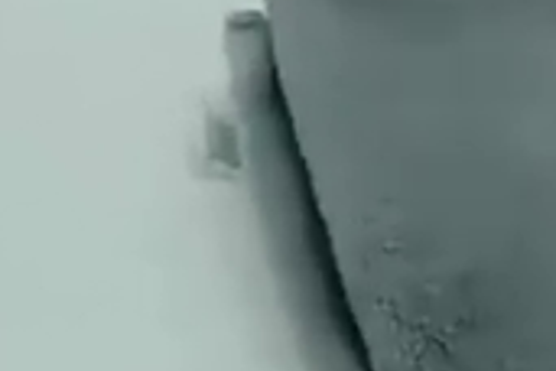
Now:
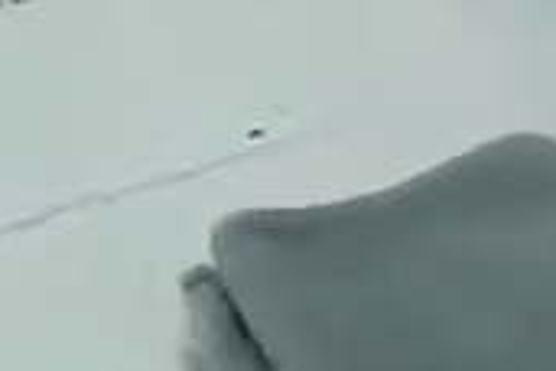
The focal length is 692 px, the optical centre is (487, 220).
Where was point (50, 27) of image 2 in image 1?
out of view
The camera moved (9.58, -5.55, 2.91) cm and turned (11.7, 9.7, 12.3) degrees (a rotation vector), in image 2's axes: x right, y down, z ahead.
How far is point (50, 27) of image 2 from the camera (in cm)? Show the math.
Match in image 1: out of view, so can't triangulate
Depth ≈ 61.1 cm
